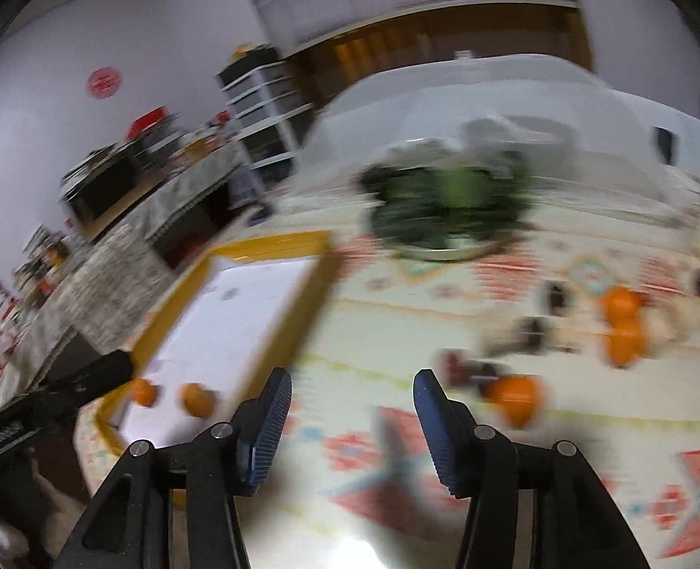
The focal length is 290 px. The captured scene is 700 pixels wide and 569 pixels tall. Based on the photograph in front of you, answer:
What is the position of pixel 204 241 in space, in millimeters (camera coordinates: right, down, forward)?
(-846, -258, 1546)

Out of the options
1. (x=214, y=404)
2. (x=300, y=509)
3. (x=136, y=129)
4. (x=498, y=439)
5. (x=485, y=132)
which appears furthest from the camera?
(x=136, y=129)

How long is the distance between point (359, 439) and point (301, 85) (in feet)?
5.66

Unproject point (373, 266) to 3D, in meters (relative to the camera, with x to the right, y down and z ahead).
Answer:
(0.027, -0.020, 0.324)

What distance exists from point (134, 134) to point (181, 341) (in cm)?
163.9

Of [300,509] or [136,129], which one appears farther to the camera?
[136,129]

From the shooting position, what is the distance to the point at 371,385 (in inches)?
8.43

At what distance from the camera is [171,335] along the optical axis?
1.157ft

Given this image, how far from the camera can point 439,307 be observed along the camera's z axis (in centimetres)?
25.0

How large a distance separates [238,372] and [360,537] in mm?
190

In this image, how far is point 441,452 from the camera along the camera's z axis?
0.224 ft

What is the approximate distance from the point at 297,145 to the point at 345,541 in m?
1.51

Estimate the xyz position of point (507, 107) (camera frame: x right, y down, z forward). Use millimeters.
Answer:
(242, -278, 343)

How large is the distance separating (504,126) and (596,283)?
1.085 ft

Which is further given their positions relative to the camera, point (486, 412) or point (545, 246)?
point (545, 246)

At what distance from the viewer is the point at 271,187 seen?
5.232ft

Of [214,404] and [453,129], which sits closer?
[214,404]

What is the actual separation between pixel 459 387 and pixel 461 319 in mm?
65

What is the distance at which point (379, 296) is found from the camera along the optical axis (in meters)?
0.28

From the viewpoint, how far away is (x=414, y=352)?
0.737 ft

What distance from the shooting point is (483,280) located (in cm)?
25.6

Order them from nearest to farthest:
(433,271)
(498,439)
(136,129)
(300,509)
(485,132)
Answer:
(498,439) < (300,509) < (433,271) < (485,132) < (136,129)

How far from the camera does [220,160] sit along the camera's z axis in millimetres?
1400
